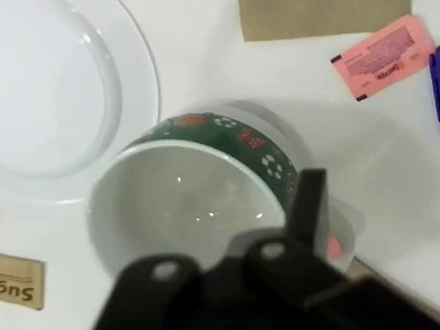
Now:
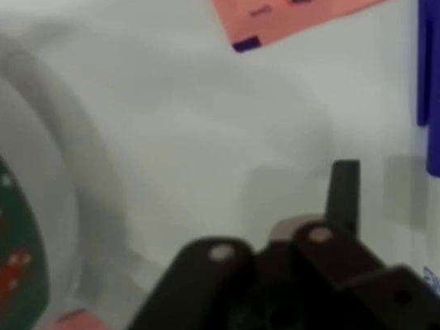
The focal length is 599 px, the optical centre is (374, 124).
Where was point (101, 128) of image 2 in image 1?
[305, 140]
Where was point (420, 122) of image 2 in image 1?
[439, 120]
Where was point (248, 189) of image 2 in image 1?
[369, 158]
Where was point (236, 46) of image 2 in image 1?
[357, 99]
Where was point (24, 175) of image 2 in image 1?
[293, 161]
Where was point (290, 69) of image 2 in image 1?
[381, 105]
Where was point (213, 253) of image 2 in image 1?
on the gripper
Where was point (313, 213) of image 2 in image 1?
[399, 165]
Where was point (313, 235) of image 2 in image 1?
on the gripper
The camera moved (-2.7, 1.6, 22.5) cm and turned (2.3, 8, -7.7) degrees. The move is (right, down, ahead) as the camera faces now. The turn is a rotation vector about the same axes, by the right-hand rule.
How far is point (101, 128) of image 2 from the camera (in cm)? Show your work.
Same point in image 1: (305, 140)
Lens distortion: small
Corrected for the turn = (305, 140) rotated by (-2.3, -8, 7.7) degrees = (215, 149)
Disparity in x = 215 - 101 = 114 px
Pixels from centre = 215 - 374 = -159 px
Depth = (focal length * move right - pixels from centre * move ahead) / disparity = (599 * (-2.7) - (-159) * 22.5) / 114 = (-1617.3 - (-3577.5)) / 114 = 1960.2 / 114 = 17.2 cm
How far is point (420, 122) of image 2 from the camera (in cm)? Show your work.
Same point in image 1: (439, 120)
Lens distortion: small
Corrected for the turn = (439, 120) rotated by (-2.3, -8, 7.7) degrees = (354, 147)
Disparity in x = 354 - 420 = -66 px
Pixels from centre = 354 - 374 = -20 px
Depth = (focal length * move right - pixels from centre * move ahead) / disparity = (599 * (-2.7) - (-20) * 22.5) / (-66) = (-1617.3 - (-450)) / (-66) = -1167.3 / (-66) = 17.7 cm
